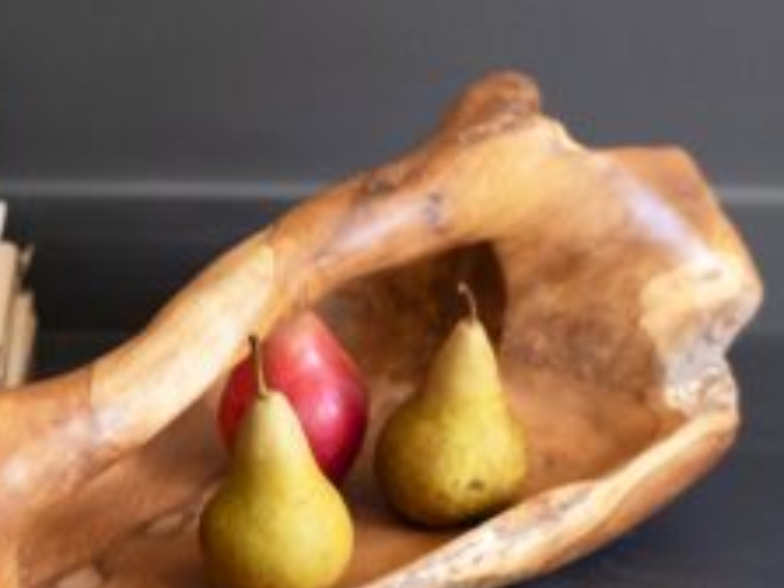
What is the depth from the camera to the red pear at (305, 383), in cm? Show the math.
Edges: (307, 311), (338, 484)
True size across the line of sight ≈ 8.9 cm
Size in the image = sqrt((338 - 307)^2 + (484 - 311)^2) = 176 px
Focal length ≈ 2650 px
Distance from the camera = focal length * true size / size in the image = 2650 * 8.9 / 176 = 134.0 cm
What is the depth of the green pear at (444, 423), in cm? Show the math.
Edges: (460, 283), (459, 526)
True size across the line of sight ≈ 12.0 cm
Size in the image = sqrt((460 - 459)^2 + (526 - 283)^2) = 243 px
Distance from the camera = focal length * true size / size in the image = 2650 * 12.0 / 243 = 130.9 cm
